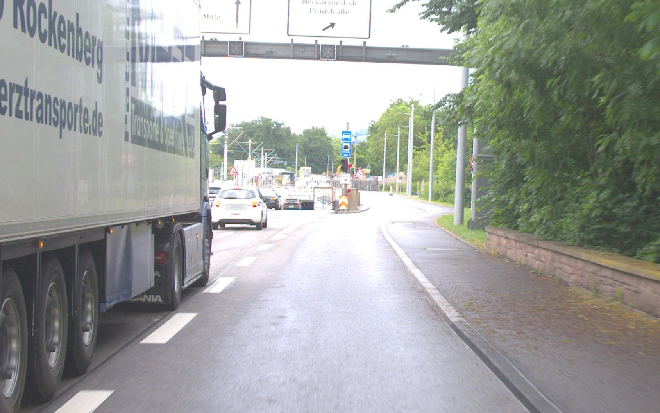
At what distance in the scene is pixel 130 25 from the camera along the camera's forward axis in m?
11.3

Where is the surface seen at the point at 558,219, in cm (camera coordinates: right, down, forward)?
(392, 23, 2291)

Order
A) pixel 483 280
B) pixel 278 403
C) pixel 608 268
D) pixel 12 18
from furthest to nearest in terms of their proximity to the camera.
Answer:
pixel 483 280, pixel 608 268, pixel 278 403, pixel 12 18

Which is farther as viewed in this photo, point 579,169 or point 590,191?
point 579,169

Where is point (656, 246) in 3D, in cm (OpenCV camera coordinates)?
(460, 56, 1878)

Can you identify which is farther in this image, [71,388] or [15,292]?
[71,388]

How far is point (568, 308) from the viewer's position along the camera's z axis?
15804 millimetres

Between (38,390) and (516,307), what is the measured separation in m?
8.56

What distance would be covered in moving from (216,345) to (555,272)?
9.27 m

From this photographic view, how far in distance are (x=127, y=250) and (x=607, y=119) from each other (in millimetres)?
10543

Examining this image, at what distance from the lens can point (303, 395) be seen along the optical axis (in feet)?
31.6

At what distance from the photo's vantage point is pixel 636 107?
17.5 m

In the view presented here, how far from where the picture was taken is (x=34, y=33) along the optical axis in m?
7.96

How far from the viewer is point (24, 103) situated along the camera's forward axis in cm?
764

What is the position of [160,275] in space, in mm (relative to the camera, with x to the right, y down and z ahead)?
(-1897, 770, 14980)

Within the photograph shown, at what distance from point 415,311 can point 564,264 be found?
4415 mm

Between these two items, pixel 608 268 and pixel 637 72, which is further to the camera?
pixel 637 72

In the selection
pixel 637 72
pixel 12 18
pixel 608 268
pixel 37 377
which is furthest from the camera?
pixel 637 72

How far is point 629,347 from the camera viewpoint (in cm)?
1198

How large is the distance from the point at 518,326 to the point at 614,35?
512 centimetres

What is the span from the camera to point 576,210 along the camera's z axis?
2281cm

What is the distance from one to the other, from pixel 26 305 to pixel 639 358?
5.43 m

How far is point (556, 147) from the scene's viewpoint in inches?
835
